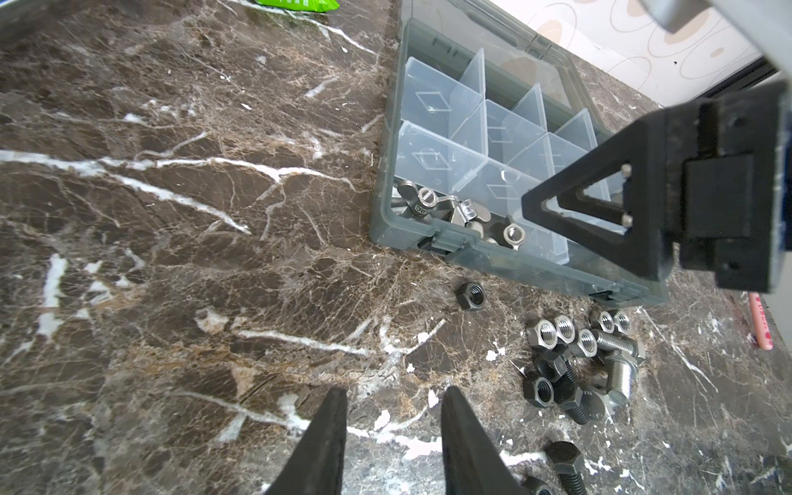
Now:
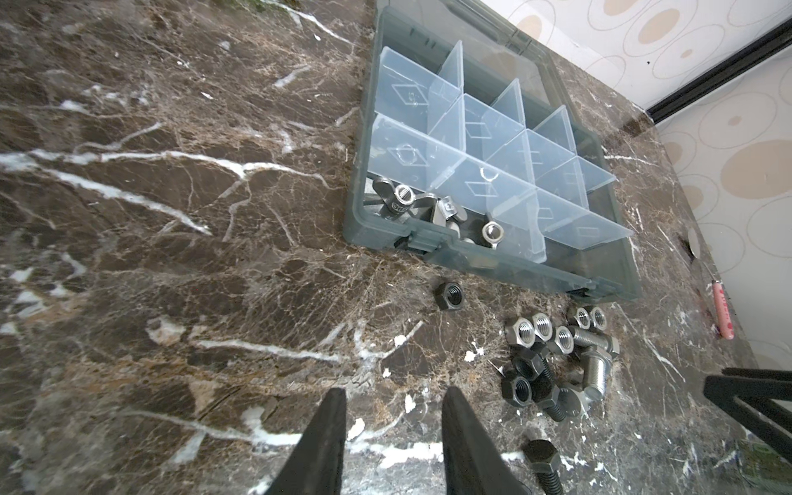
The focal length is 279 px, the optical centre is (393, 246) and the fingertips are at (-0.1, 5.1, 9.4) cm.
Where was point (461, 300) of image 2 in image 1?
[482, 300]
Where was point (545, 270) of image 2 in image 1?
[567, 272]
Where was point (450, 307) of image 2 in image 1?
[472, 306]
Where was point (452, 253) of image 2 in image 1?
[474, 253]
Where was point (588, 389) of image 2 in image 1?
[613, 393]
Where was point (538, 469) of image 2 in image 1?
[561, 470]
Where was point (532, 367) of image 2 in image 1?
[554, 369]
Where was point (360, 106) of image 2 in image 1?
[385, 113]
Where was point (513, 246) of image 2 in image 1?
[534, 248]
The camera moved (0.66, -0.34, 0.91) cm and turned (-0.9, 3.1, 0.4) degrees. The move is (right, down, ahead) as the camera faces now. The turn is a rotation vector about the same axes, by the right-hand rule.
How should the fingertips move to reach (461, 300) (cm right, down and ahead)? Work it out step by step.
Match in image 1: (482, 300)
Lens distortion: small
With the camera's turn undone = (482, 300) rotated by (0.9, -3.1, -0.4) degrees = (466, 294)
Parallax in y = 294 - 300 = -6 px, too small to triangulate
Depth by eye: about 22.4 cm
Right of the camera: about 5.5 cm
Down from the camera: about 4.0 cm
Offset = (right, down, depth) - fingertips = (5.5, 4.0, 22.4) - (-0.1, 5.1, 9.4) = (5.6, -1.1, 13.0) cm
Between the fingers? no
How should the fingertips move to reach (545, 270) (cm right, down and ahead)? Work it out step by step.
Match in image 1: (567, 272)
Lens distortion: small
With the camera's turn undone = (567, 272) rotated by (0.9, -3.1, -0.4) degrees = (547, 266)
Parallax in y = 266 - 270 = -4 px, too small to triangulate
Depth by eye: about 22.6 cm
Right of the camera = (x - centre x) * depth / focal length = (545 - 393) * 22.6 / 279 = 12.3 cm
Down from the camera = (y - centre y) * depth / focal length = (270 - 246) * 22.6 / 279 = 1.9 cm
Offset = (right, down, depth) - fingertips = (12.3, 1.9, 22.6) - (-0.1, 5.1, 9.4) = (12.4, -3.2, 13.2) cm
Between the fingers? no
